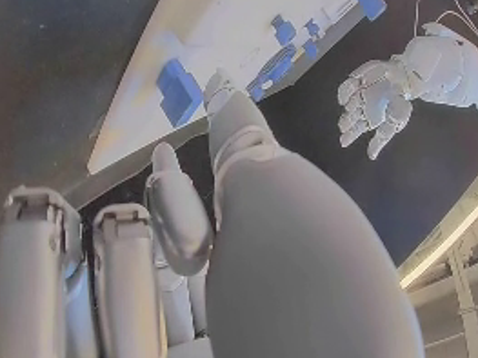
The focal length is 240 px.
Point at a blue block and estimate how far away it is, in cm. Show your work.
Position in the image: (180, 95)
Endpoints: (165, 67), (190, 115)
Size in the image = √((190 − 165)² + (115 − 67)²) = 54 px
Actual size ≈ 2.6 cm
Depth = focal length × actual size ÷ size in the image = 240 × 2.6 ÷ 54 = 11.6 cm
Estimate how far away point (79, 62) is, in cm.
8.1
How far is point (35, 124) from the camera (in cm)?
8.5
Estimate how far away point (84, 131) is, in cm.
12.3
